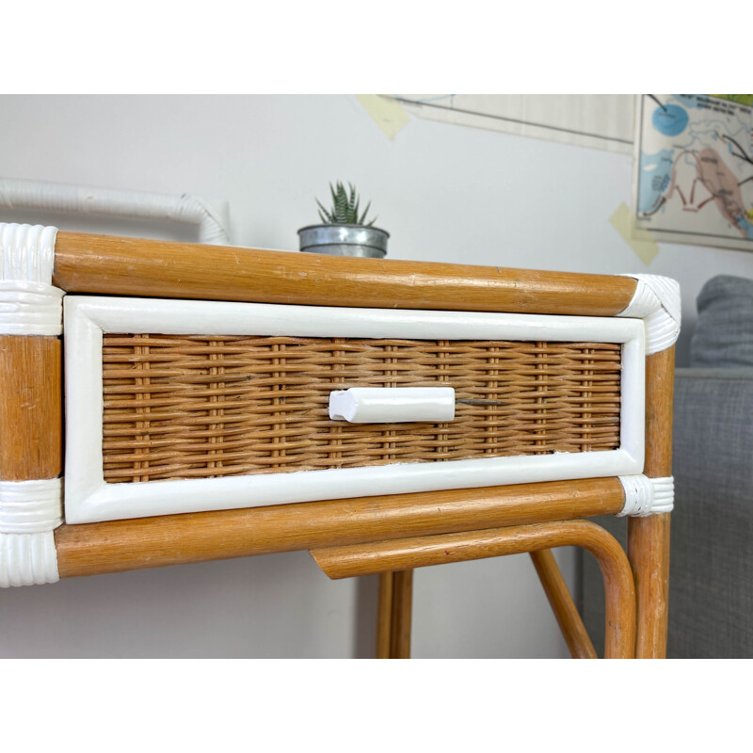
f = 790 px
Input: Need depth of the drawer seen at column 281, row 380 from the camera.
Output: 21 inches.
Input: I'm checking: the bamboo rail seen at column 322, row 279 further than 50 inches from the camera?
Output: Nope.
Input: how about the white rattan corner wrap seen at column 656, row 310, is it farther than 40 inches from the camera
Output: Nope.
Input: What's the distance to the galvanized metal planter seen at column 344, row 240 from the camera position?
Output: 27 inches.
